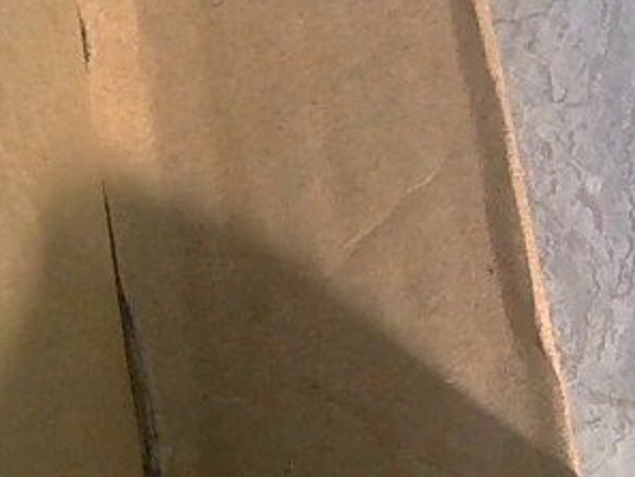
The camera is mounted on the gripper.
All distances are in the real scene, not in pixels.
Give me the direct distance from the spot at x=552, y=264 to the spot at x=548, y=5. about 0.076 m
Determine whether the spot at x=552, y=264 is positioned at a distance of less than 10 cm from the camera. no
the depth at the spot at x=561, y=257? about 0.231 m
